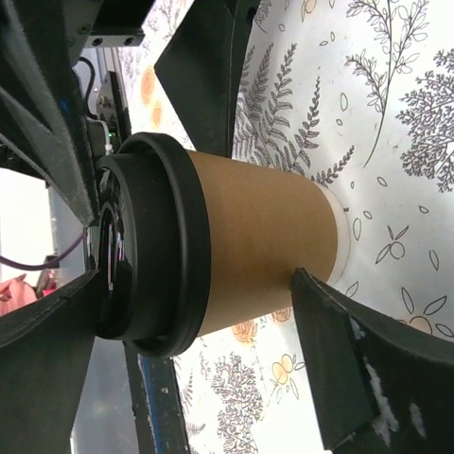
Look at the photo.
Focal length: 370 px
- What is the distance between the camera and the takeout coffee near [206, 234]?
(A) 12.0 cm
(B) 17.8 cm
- (A)
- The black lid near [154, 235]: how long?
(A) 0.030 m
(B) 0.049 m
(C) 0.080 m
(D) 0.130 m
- (C)
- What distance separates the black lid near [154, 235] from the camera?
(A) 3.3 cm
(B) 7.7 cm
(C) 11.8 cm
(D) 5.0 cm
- (C)
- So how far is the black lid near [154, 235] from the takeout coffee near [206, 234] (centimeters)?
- 1.7 cm.
